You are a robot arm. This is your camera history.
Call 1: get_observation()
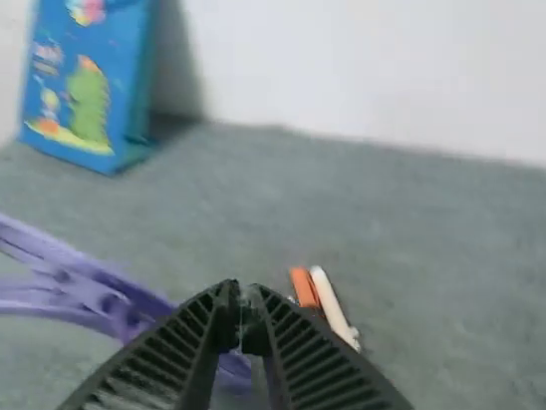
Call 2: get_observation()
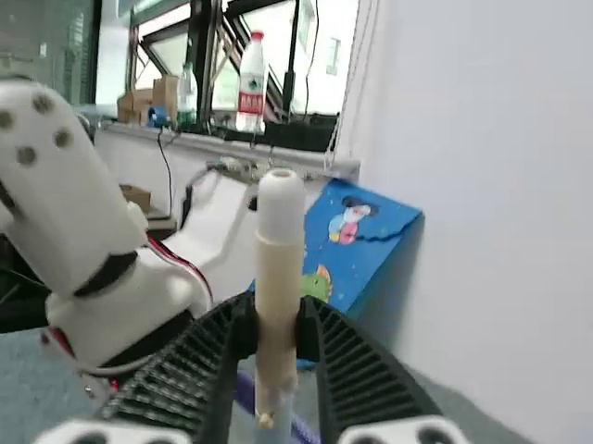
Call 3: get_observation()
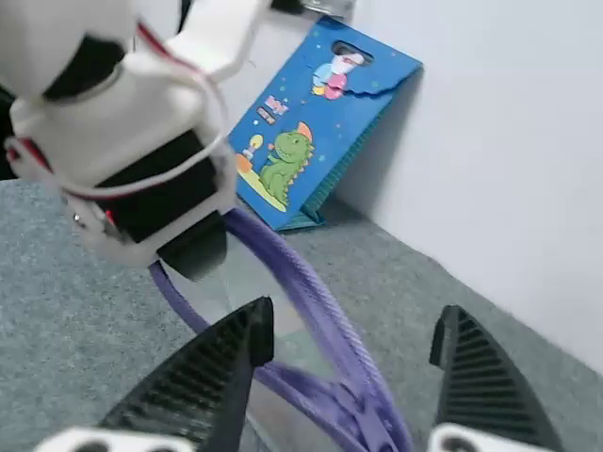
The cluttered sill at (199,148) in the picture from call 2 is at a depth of 43.2 in.
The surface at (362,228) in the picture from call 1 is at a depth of 16.0 in.
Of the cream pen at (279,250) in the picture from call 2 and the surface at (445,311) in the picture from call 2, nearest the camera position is the cream pen at (279,250) in the picture from call 2.
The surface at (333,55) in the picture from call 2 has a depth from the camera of 41.0 in.
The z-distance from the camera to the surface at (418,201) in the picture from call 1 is 16.7 in.
